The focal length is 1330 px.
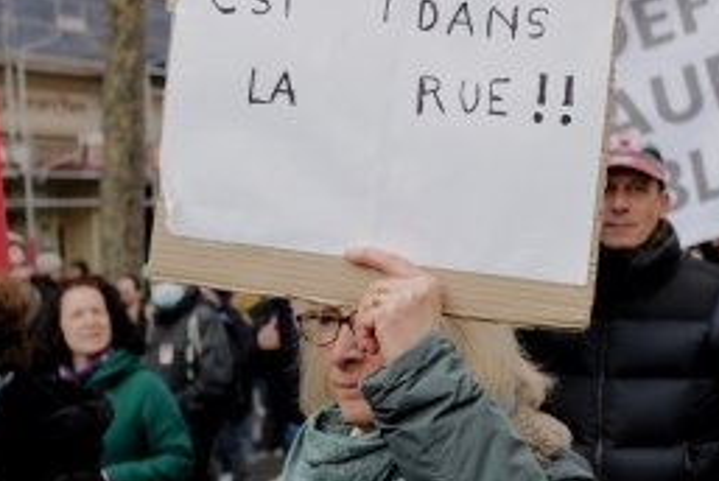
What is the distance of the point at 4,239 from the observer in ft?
13.2

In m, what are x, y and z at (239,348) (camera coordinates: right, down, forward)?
(-0.80, 0.71, 8.93)

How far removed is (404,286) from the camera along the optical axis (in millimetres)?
1714

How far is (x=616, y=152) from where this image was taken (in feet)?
10.7

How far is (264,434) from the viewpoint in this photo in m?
11.6

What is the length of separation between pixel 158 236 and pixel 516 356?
21.5 inches

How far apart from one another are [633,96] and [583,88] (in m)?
2.58

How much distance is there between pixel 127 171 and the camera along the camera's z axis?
11980mm

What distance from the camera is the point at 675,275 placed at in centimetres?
330

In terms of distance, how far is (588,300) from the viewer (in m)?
1.74

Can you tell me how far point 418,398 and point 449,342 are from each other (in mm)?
85

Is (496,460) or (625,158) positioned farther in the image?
(625,158)

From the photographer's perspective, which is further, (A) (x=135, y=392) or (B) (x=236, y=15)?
(A) (x=135, y=392)

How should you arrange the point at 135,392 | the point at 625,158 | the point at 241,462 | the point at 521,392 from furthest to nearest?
the point at 241,462
the point at 135,392
the point at 625,158
the point at 521,392

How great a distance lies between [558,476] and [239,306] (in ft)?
26.2

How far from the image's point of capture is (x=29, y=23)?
2125 centimetres

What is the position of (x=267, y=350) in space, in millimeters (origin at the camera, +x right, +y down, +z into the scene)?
(-624, 745, 9119)

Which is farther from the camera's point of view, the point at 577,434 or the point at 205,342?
the point at 205,342

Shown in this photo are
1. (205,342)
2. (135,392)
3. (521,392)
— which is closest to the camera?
(521,392)

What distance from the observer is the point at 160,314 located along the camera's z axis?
7.27 metres

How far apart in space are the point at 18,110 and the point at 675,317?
62.0 ft

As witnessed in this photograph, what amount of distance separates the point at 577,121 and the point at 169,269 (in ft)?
1.96

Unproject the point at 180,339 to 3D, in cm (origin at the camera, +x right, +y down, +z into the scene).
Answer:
(-96, 53, 720)
